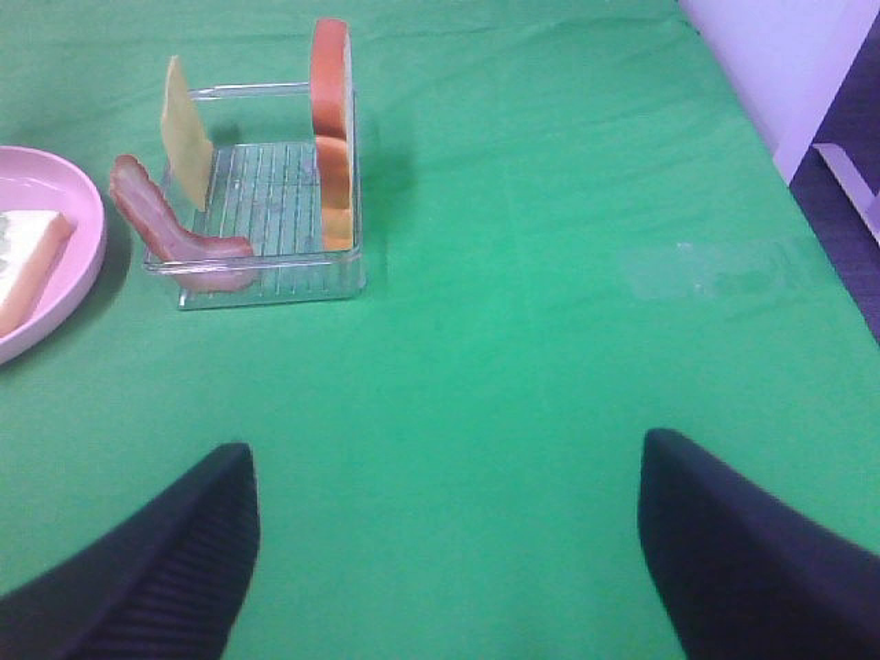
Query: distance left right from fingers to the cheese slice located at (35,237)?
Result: 26.3 cm left
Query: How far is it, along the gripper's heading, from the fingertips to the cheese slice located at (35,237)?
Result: around 35.4 cm
